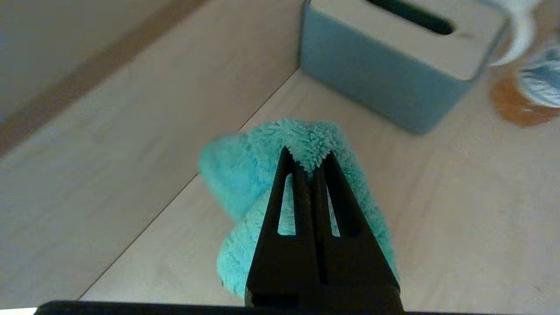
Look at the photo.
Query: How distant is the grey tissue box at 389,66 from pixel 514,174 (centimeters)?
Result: 17.0 centimeters
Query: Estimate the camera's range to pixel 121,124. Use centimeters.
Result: 16.5 centimeters
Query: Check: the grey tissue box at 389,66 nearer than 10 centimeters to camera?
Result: No
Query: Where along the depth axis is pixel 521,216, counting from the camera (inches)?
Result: 10.2 inches
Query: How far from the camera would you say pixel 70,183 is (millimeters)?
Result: 158 millimeters
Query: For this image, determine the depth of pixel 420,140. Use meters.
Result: 0.294 meters
